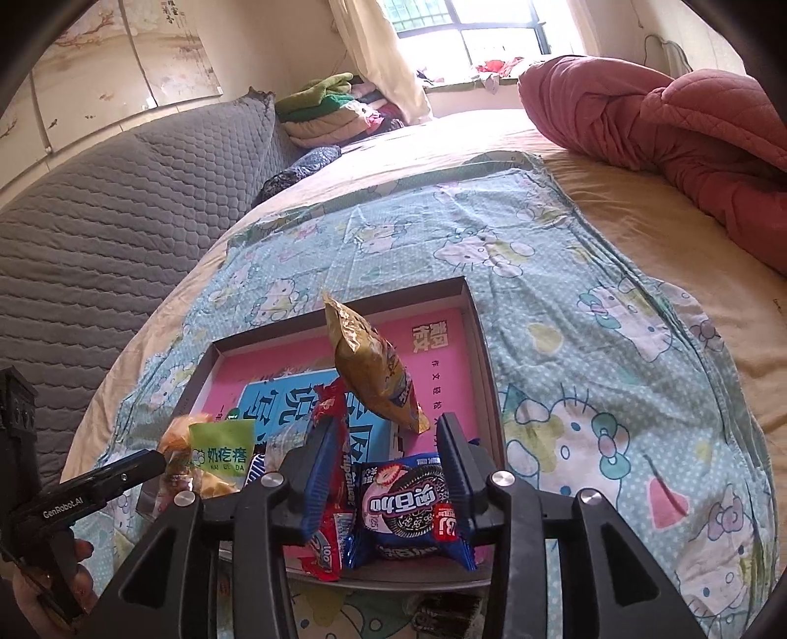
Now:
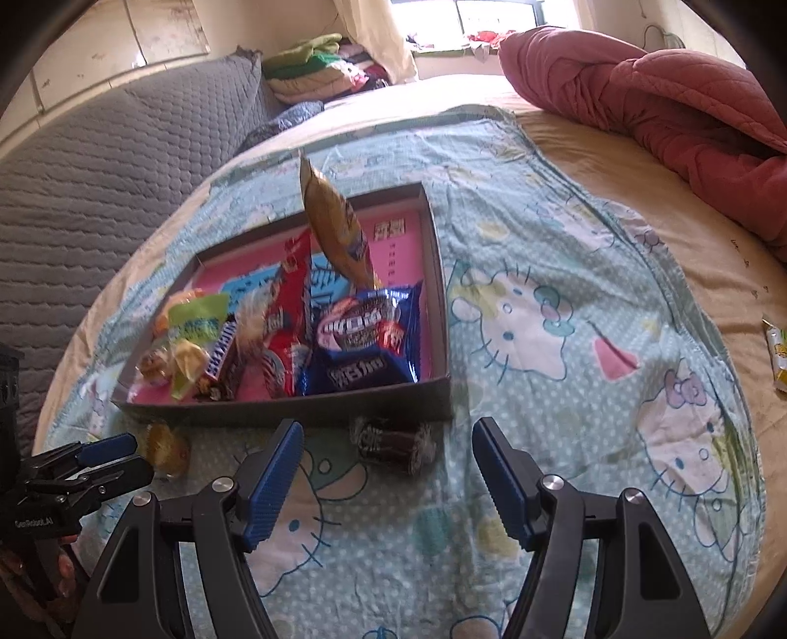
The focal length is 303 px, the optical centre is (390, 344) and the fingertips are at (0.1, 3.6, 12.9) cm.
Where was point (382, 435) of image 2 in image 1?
[437, 618]
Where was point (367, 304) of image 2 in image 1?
[417, 476]
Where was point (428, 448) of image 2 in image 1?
[480, 621]
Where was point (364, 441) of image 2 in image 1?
[419, 621]
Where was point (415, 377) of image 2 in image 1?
[470, 561]
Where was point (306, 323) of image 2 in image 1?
[348, 489]
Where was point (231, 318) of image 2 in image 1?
[259, 450]
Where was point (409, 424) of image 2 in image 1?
[463, 604]
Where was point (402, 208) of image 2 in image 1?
[442, 307]
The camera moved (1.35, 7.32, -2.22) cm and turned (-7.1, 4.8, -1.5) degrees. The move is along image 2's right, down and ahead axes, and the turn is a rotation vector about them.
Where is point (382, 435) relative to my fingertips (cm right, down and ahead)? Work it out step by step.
Match in image 1: (437, 618)
Lens distortion: too large to triangulate
Depth ≈ 13.5 cm
Right of the camera ≈ -0.3 cm
Down from the camera ≈ 4.2 cm
From the fingertips = (right, down, depth) - fingertips = (-0.3, 4.2, 13.5) - (0.1, 3.6, 12.9) = (-0.4, 0.6, 0.6) cm
Would the fingertips close on that exact spot? yes
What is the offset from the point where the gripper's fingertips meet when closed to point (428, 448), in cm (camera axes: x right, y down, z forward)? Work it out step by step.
Match in image 1: (480, 621)
Lens distortion: too large to triangulate
Depth ≈ 13.5 cm
Right of the camera ≈ 1.8 cm
Down from the camera ≈ 4.9 cm
From the fingertips = (right, down, depth) - fingertips = (1.8, 4.9, 13.5) - (0.1, 3.6, 12.9) = (1.7, 1.3, 0.6) cm
Would the fingertips close on that exact spot? maybe
